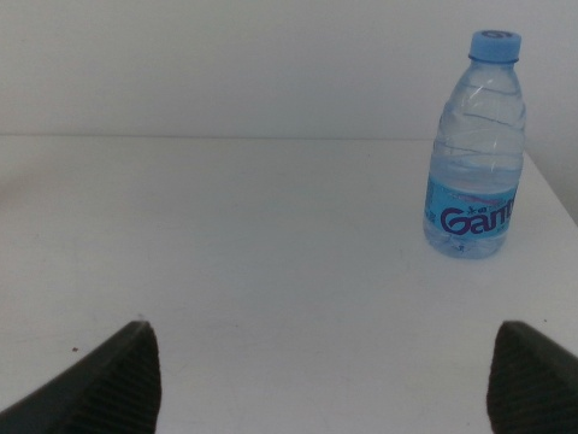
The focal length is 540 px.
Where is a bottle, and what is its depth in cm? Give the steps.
Position in the image: (477, 158)
Edges: (460, 257), (498, 31)
Size in the image = sqrt((498 - 460)**2 + (257 - 31)**2) = 229 px
Actual size ~ 16.6 cm
Depth = focal length * actual size / size in the image = 540 * 16.6 / 229 = 39.1 cm
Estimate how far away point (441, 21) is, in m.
0.561
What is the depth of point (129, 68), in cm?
60.2
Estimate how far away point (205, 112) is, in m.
0.625
